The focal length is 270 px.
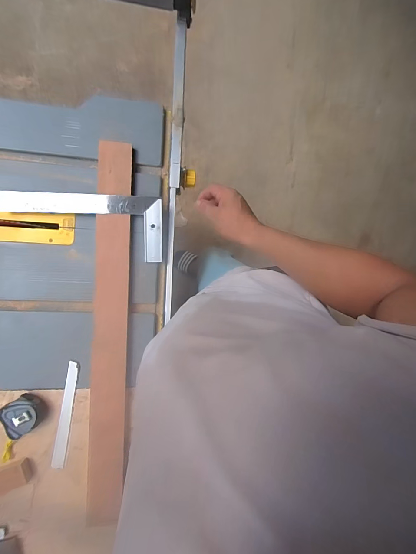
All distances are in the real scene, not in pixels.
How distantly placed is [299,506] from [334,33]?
80.42 inches

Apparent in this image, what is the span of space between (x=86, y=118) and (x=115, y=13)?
129.2cm

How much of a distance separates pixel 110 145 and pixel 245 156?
104.3cm

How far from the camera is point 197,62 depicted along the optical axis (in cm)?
140.3

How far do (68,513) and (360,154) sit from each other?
1.828 m

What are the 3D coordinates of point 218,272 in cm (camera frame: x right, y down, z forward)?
(2.7, -1.0, 68.2)

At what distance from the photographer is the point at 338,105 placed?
1472 millimetres

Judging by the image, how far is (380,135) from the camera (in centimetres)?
149.2

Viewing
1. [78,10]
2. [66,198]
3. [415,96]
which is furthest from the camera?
[415,96]

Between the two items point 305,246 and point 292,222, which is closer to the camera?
point 305,246

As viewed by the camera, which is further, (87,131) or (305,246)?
(87,131)

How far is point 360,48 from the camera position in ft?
4.857

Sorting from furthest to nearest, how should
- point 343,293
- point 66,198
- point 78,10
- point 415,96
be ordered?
point 415,96
point 78,10
point 66,198
point 343,293

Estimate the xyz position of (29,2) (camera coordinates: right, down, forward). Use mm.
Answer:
(-898, -1384, 1372)

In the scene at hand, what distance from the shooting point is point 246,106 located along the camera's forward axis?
137.1cm

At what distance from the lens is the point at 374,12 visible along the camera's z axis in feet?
4.920

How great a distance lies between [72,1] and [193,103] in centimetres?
79.1

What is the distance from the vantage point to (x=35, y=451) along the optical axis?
537 millimetres

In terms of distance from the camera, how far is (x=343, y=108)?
1.475 metres

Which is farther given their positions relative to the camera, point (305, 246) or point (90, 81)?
point (90, 81)

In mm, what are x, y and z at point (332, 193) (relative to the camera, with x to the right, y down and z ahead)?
(665, -447, 1456)

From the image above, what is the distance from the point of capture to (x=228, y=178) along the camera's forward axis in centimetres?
147.0

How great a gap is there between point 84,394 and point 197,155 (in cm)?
126.1
